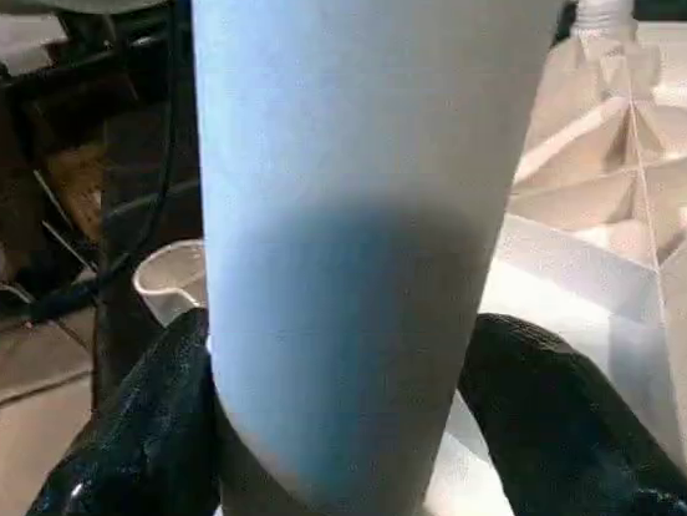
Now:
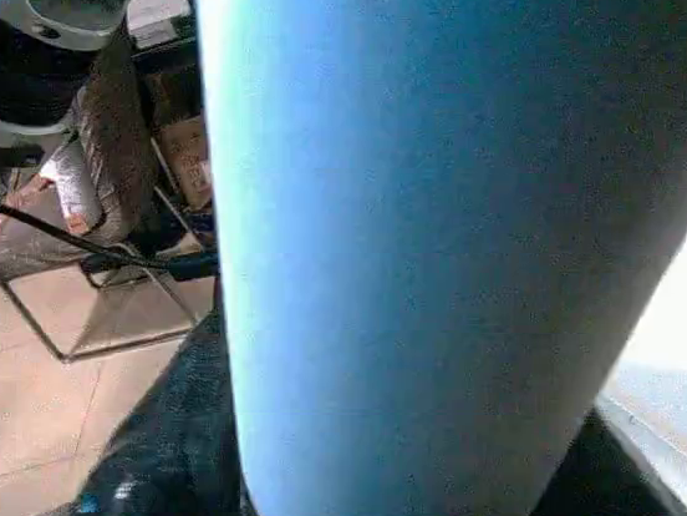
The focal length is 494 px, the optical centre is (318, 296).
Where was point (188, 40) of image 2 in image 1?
[70, 65]
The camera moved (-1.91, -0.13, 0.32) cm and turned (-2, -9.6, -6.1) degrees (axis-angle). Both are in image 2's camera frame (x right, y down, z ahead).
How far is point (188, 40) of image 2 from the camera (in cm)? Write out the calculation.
Match in image 1: (70, 65)
Lens distortion: small
Corrected for the turn = (70, 65) rotated by (2, 9.6, 6.1) degrees = (188, 39)
Parallax in y = 39 − 40 = -1 px, too small to triangulate
Depth by eye ≈ 156.9 cm
